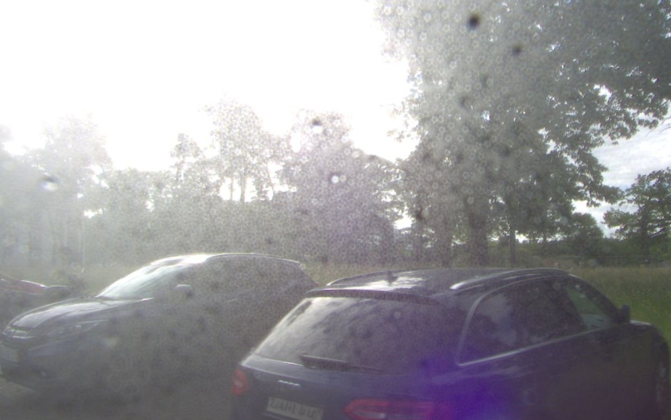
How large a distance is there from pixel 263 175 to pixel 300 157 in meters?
5.23

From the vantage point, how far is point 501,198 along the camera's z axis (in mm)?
33079

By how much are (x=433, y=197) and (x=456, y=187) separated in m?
3.91

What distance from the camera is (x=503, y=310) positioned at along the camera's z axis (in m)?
3.19

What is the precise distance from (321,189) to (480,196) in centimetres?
4934

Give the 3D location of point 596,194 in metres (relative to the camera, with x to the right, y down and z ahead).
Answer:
(14.17, -0.83, 28.22)

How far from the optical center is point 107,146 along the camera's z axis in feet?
201

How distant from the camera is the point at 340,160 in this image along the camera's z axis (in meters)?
60.5

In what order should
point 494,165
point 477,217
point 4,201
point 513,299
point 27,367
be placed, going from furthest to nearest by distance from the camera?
point 4,201 → point 494,165 → point 477,217 → point 27,367 → point 513,299

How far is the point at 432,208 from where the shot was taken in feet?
81.2

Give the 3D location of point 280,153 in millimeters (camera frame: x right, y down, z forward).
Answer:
(-6463, -6412, 66008)

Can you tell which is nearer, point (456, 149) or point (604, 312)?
point (604, 312)

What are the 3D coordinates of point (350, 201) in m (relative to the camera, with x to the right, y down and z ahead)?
(1.85, -0.97, 62.19)

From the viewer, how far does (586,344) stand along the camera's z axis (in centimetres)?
340

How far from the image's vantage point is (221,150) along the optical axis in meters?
58.7

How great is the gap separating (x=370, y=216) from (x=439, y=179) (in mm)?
39810

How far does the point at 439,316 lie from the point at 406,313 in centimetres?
54

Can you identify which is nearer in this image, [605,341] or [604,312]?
[605,341]

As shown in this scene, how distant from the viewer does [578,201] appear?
103 ft

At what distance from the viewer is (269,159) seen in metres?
65.5

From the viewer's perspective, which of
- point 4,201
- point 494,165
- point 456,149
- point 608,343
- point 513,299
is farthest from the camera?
point 4,201

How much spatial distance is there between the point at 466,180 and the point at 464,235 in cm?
832
